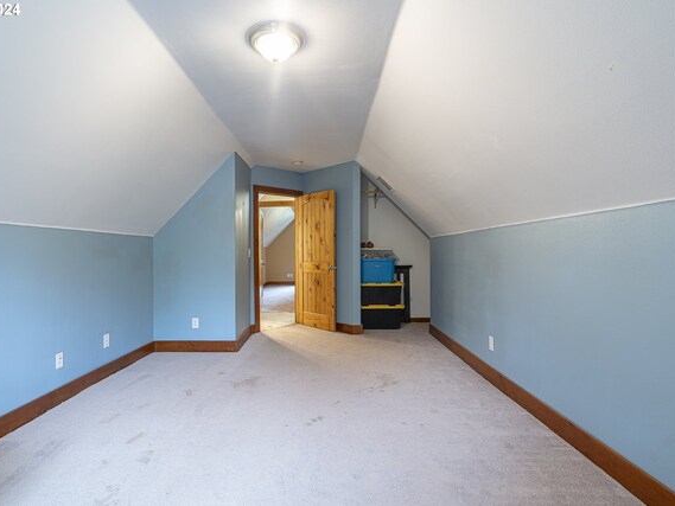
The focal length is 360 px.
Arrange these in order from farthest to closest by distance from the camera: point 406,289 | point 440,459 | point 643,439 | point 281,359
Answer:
point 406,289
point 281,359
point 440,459
point 643,439

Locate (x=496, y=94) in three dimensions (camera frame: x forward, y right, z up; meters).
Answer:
(1.77, 0.78, 0.78)

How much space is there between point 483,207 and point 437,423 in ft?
5.36

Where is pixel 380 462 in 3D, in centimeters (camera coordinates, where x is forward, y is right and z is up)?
(186, 22, -108)

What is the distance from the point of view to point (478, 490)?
1629mm

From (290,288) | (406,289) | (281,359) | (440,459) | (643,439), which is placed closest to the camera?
(643,439)

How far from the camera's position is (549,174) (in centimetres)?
190

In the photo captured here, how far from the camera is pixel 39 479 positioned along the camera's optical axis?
1752 millimetres

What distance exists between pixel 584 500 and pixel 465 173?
198cm

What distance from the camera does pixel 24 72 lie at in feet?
5.44

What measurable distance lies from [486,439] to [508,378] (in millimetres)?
760

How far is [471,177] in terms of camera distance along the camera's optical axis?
2601mm

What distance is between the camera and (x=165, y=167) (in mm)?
3247

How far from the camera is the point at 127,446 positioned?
2050 mm

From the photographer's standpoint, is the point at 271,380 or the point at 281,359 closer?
the point at 271,380

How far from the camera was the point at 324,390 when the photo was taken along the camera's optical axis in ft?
9.28

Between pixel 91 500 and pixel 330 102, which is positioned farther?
pixel 330 102

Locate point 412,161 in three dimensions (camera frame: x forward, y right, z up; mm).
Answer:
(3275, 679, 826)

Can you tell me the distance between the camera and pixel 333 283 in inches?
191

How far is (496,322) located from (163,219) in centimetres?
341

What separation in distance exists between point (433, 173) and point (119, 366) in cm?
328

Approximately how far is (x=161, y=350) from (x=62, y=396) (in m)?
1.36

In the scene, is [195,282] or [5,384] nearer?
[5,384]
